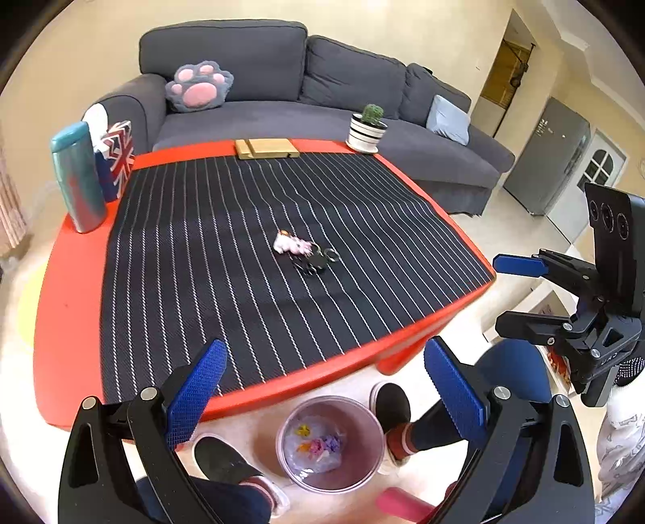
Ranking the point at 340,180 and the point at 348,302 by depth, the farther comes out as the point at 340,180.
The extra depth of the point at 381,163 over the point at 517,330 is 18.3 inches.
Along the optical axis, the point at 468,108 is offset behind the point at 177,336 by 47.6 inches.
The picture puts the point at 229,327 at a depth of 8.7 inches.
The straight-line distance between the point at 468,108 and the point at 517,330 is 84.1 inches.
